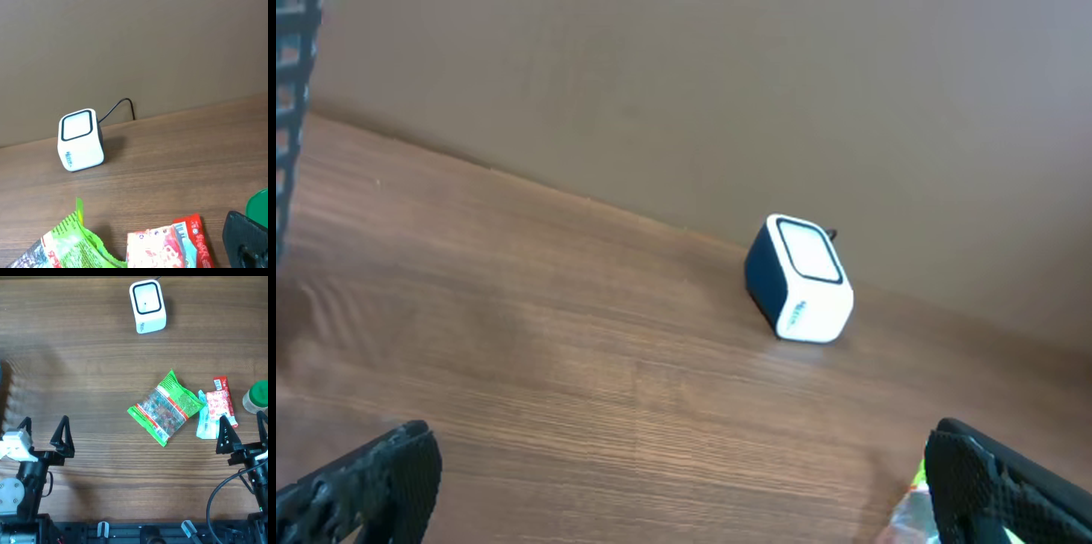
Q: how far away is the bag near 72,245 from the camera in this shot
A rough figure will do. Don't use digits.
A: Twenty-seven centimetres
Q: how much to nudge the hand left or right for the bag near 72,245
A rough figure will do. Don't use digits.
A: Four centimetres to the left
